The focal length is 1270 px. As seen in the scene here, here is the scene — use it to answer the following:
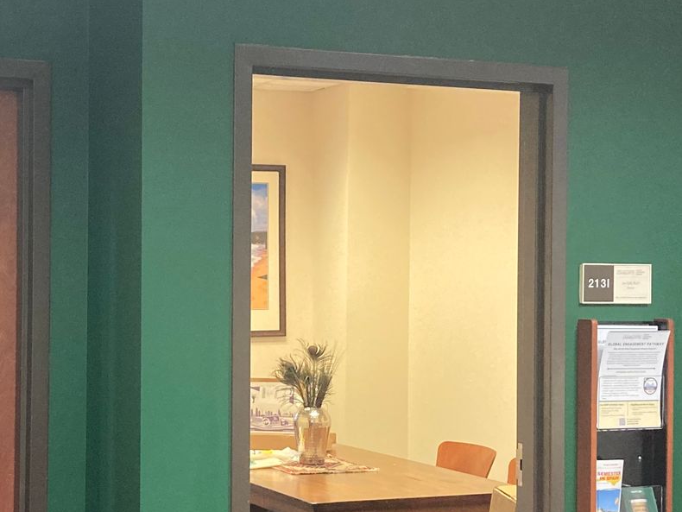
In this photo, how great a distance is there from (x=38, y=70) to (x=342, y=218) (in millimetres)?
3742

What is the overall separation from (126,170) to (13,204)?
0.40m

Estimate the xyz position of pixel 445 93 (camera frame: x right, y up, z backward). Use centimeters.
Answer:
(52, 82, -655)

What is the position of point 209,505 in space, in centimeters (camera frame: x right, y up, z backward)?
(-30, -58, -290)

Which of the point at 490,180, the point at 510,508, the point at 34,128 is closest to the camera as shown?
the point at 34,128

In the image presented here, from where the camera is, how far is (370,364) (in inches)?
265

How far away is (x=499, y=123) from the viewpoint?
239 inches

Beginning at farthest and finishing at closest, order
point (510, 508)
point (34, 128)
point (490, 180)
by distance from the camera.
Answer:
1. point (490, 180)
2. point (510, 508)
3. point (34, 128)

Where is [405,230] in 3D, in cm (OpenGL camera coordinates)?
(34, 14, -684)

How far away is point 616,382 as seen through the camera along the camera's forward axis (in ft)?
11.1

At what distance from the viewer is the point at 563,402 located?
3.35 meters

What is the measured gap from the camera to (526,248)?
135 inches

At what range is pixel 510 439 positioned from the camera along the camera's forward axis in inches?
233

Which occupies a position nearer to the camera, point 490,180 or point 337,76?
point 337,76

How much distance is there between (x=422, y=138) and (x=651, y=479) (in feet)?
11.6

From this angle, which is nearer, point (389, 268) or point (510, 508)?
point (510, 508)

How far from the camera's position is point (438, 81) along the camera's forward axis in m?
3.24

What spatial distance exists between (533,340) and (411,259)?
342cm

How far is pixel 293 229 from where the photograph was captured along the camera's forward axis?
7017 millimetres

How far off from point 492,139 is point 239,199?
3321 mm

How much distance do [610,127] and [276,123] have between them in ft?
12.2

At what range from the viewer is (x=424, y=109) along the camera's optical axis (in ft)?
22.1
